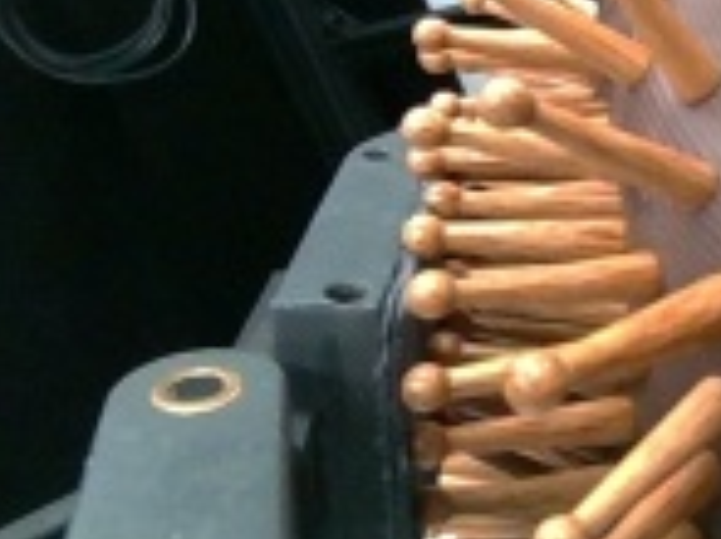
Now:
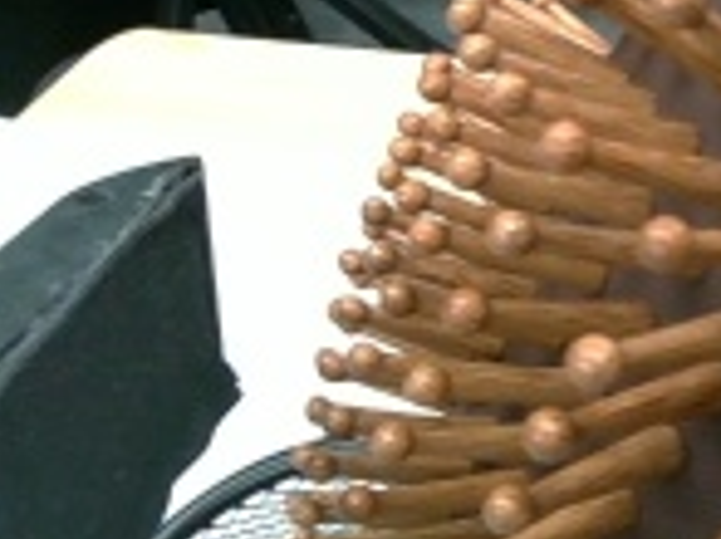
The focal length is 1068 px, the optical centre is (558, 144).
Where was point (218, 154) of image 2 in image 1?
out of view
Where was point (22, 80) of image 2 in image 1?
hidden
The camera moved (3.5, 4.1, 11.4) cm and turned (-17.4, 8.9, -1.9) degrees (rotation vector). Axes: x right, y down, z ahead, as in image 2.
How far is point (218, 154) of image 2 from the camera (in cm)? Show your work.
Same point in image 1: out of view, so can't triangulate
Estimated depth ~ 44.0 cm
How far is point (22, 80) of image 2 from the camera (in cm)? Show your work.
Same point in image 1: hidden, so can't triangulate
Estimated depth ~ 143.4 cm
